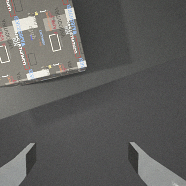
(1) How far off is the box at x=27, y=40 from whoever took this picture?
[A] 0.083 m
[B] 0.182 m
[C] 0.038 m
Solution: [B]
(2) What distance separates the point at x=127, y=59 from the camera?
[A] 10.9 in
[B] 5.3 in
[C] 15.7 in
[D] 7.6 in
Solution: [A]
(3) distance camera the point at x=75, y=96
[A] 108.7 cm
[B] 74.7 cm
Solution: [A]
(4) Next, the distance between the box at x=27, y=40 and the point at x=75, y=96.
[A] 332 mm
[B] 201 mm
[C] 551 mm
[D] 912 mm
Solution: [D]
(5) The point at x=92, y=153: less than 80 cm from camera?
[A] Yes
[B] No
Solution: [B]
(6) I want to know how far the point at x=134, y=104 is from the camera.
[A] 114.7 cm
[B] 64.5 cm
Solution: [A]
